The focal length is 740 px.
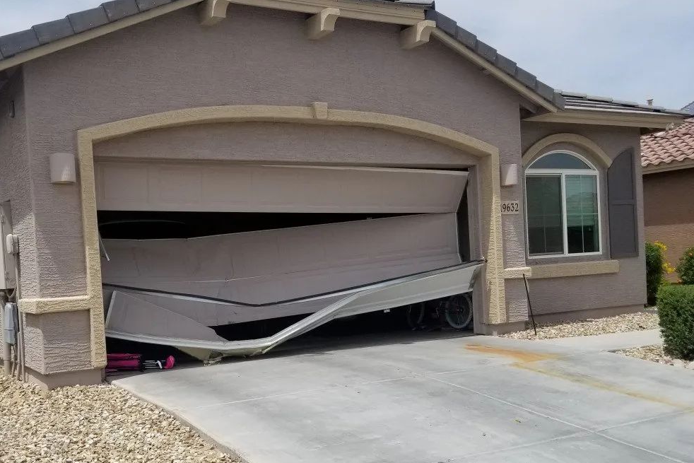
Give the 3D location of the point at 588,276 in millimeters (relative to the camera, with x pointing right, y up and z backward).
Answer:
(4128, -784, -13069)

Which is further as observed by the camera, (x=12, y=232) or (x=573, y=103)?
(x=573, y=103)

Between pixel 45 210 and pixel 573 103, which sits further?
pixel 573 103

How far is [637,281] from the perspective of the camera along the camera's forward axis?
13845mm

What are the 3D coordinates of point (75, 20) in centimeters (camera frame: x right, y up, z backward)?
(-291, 227, -788)

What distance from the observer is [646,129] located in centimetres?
1402

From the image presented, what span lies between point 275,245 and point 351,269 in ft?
4.06

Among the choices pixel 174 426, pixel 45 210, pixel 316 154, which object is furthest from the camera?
pixel 316 154

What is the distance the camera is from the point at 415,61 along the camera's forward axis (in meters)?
10.7

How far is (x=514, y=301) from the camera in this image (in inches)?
455

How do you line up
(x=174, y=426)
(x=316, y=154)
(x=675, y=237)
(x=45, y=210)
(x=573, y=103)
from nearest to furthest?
(x=174, y=426)
(x=45, y=210)
(x=316, y=154)
(x=573, y=103)
(x=675, y=237)

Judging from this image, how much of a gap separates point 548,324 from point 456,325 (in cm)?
157

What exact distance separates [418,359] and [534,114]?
491cm

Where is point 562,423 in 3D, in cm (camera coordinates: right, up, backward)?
(188, -169, -660)

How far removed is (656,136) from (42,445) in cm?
1742

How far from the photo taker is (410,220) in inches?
461

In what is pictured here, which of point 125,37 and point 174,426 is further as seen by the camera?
point 125,37

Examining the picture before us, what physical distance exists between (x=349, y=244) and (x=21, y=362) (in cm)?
512

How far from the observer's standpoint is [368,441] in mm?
5971

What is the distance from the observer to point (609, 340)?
10.9m

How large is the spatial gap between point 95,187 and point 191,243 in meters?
2.39

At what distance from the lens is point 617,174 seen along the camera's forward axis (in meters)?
13.6

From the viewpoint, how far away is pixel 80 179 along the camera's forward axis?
820 cm
